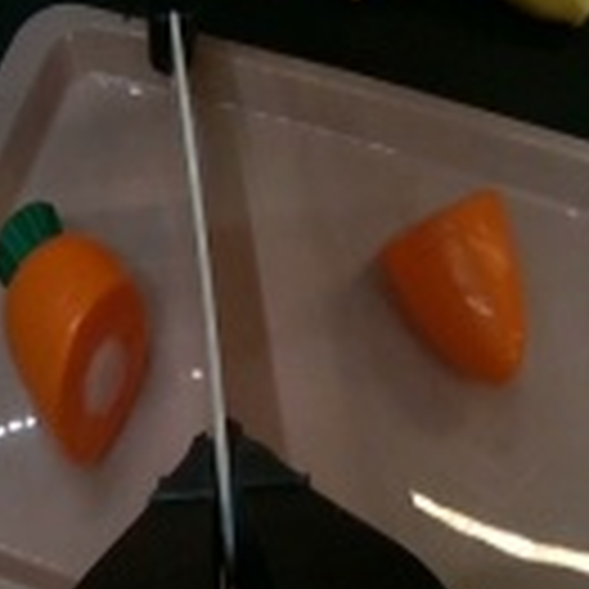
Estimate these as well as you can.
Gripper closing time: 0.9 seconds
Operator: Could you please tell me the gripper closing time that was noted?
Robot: The gripper closing time noted was 0.9 seconds.
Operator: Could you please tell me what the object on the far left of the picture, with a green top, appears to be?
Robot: Part of a toy carrot
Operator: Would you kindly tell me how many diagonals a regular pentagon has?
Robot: A regular pentagon has five diagonals.
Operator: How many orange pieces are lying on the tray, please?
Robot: Two
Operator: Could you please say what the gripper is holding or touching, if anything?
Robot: The gripper does not appear to be holding either of the orange pieces.
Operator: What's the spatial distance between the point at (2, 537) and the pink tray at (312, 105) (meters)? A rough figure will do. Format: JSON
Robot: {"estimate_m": 0.15}
